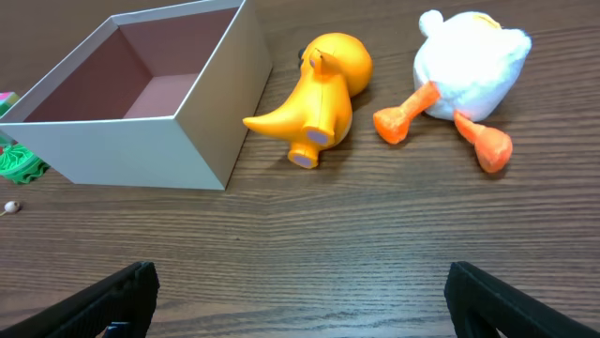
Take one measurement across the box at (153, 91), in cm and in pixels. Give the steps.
Real span ≈ 21.9 cm
Endpoints: (34, 86), (260, 96)
Apparent span = sqrt((260 - 34)^2 + (96 - 86)^2) = 226 px
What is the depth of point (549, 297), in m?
0.175
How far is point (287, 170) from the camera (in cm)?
27.4
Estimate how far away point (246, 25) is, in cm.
30.5
